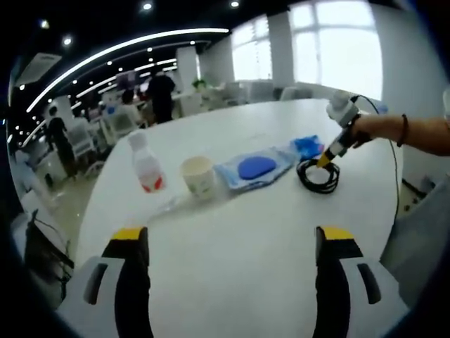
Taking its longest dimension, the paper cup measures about 9 cm.
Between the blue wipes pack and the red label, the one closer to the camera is the red label.
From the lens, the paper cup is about 27 cm away.
